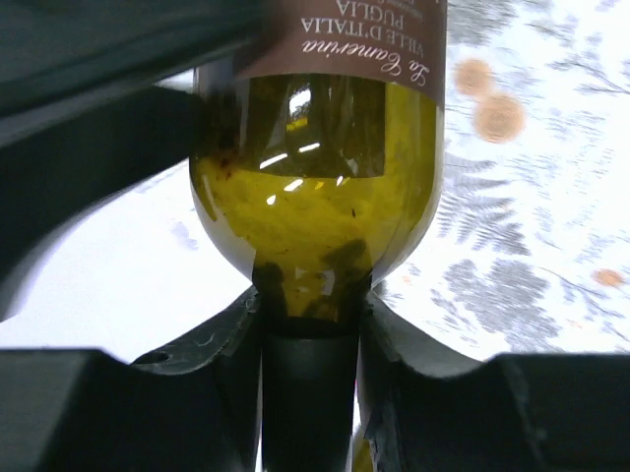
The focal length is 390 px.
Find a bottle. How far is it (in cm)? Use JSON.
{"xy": [316, 162], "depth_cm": 8.6}
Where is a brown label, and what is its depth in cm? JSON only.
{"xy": [379, 39], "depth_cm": 8.3}
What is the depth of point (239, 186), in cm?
8.9
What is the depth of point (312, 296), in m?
0.10
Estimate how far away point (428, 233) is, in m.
0.42
